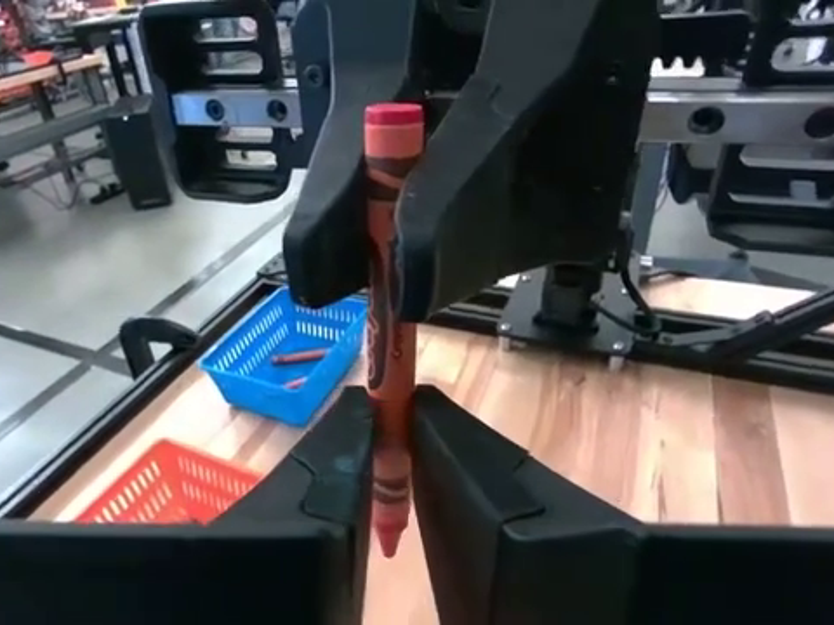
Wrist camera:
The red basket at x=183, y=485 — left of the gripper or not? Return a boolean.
True
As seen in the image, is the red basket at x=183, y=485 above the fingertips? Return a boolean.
False
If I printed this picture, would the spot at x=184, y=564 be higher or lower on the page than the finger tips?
Lower
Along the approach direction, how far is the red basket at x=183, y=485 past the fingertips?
281 mm
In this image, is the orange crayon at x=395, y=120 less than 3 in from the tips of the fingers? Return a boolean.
True
